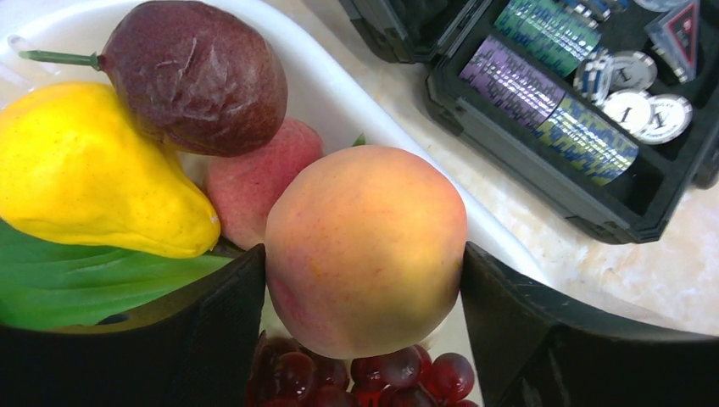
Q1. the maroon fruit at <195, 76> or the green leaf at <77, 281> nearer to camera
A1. I'd say the maroon fruit.

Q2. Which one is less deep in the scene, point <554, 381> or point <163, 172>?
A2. Point <554, 381> is the nearer one.

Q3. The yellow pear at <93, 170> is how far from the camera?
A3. Close to 13.0 cm.

